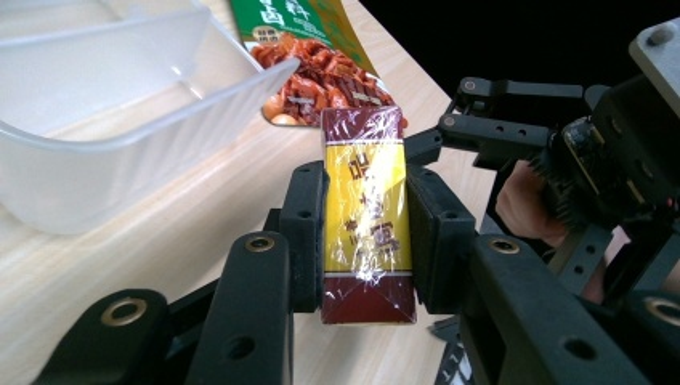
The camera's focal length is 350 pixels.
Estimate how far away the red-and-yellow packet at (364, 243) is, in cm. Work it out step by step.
Real size ≈ 6.9 cm
Edge pixels: (357, 107), (369, 320)
Apparent size = √((369 - 357)² + (320 - 107)²) = 213 px
Distance from the camera = focal length · real size / apparent size = 350 · 6.9 / 213 = 11.3 cm
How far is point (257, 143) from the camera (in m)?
0.25
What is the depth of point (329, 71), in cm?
32.8
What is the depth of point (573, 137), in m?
0.15
